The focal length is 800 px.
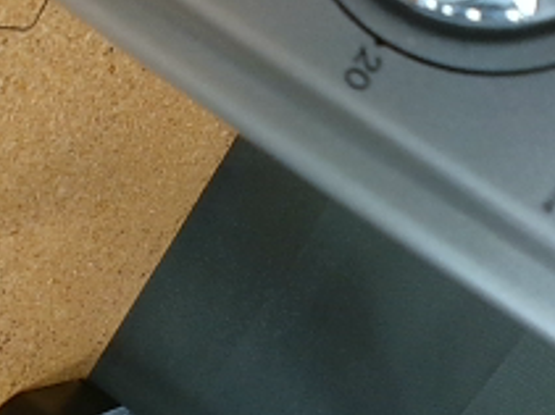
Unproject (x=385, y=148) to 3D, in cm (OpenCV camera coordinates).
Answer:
(1.1, -0.6, 8.3)

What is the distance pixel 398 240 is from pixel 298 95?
19mm

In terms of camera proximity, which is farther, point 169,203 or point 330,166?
point 169,203

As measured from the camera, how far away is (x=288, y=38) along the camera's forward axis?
0.083 m

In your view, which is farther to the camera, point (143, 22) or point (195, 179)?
point (195, 179)

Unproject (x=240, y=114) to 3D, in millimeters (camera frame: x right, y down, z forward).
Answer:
(-4, -10, 87)

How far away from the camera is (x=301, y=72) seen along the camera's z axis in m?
0.083

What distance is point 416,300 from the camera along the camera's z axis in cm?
44.5

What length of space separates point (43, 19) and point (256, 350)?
0.289 meters

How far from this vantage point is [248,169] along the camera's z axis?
18.43 inches

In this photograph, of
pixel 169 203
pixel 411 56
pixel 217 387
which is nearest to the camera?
pixel 411 56

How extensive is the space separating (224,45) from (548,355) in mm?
383

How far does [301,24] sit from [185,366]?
0.443 m

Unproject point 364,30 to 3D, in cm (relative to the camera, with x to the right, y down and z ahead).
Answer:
(0.9, -1.8, 8.1)

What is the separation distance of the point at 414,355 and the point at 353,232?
0.077m

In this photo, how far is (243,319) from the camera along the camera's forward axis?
48.6 cm

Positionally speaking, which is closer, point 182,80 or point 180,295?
point 182,80

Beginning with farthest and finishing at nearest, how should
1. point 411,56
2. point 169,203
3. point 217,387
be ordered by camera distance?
point 217,387 > point 169,203 > point 411,56

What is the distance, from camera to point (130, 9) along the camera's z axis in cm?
8.8

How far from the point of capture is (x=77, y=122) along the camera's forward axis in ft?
0.973

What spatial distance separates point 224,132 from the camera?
444 millimetres

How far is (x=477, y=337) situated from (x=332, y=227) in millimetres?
100

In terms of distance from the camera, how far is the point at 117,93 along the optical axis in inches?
12.13
